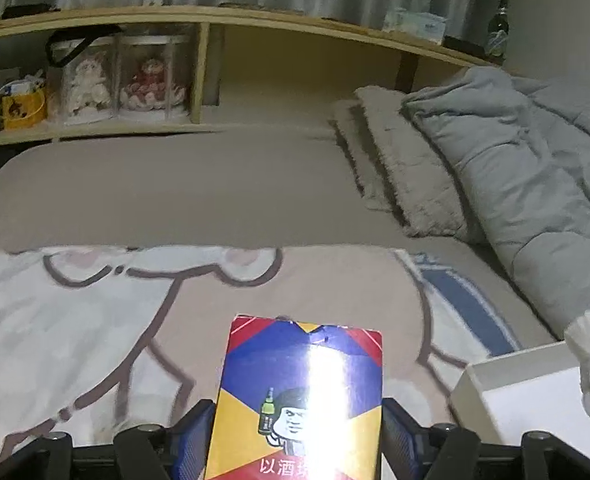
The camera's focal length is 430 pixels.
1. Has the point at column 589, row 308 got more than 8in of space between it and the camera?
yes
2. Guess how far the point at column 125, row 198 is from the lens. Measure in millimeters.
Around 675mm.
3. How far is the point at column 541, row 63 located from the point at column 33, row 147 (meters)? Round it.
About 1.48m.
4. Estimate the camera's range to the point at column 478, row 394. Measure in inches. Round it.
Estimated at 13in.
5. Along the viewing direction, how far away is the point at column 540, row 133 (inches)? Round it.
It's 30in away.
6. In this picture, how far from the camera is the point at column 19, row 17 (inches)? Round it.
The camera is 29in from the point at column 19, row 17.
